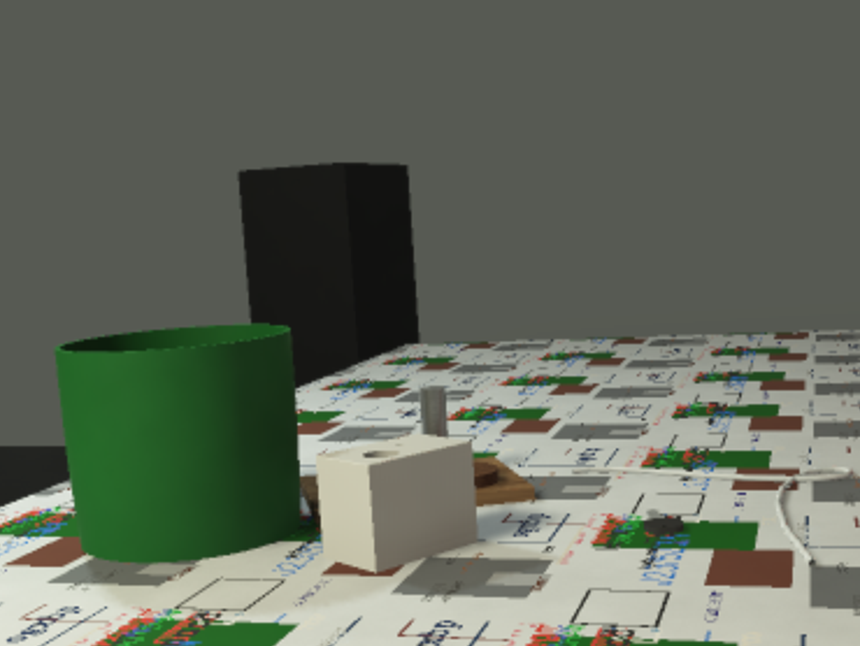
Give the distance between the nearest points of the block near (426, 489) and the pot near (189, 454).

4.8 centimetres

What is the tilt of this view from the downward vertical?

85 degrees

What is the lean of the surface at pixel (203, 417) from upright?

1 degree

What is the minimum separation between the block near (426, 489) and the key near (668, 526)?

9.7 centimetres

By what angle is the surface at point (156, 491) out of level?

88 degrees

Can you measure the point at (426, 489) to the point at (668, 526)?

14.2 centimetres

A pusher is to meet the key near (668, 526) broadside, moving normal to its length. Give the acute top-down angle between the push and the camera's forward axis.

89 degrees

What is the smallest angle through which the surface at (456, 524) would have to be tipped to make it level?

90 degrees

